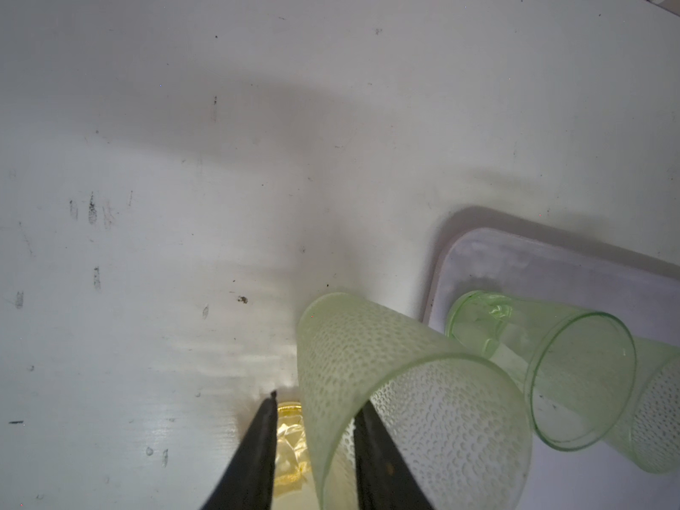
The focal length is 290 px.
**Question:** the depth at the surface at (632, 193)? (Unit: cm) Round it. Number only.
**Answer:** 27

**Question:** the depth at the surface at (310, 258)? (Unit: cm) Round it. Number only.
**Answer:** 19

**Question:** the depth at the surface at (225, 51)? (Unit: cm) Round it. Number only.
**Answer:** 16

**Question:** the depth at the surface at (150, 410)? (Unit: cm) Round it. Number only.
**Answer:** 17

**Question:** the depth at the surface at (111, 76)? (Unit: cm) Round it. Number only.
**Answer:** 14

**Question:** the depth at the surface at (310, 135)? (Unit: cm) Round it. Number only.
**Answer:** 18

